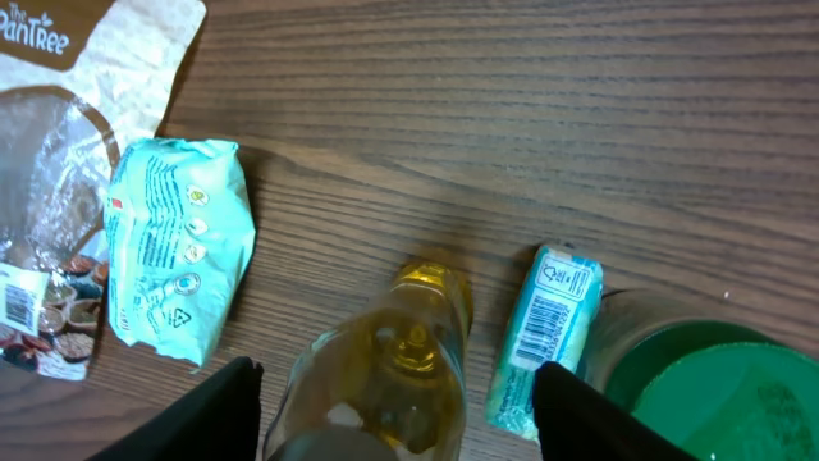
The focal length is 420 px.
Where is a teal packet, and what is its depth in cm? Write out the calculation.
Position in the image: (558, 300)
Endpoints: (510, 431), (575, 256)
Span in the image = √((575 − 510)² + (431 − 256)²) = 187 px
Actual span ≈ 7.2 cm
Depth = focal length × actual span ÷ span in the image = 420 × 7.2 ÷ 187 = 16.2 cm
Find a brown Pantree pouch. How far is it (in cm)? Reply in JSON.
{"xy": [92, 51], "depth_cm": 21.4}
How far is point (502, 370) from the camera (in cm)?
16.3
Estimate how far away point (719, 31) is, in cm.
18.9
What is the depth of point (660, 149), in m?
0.194
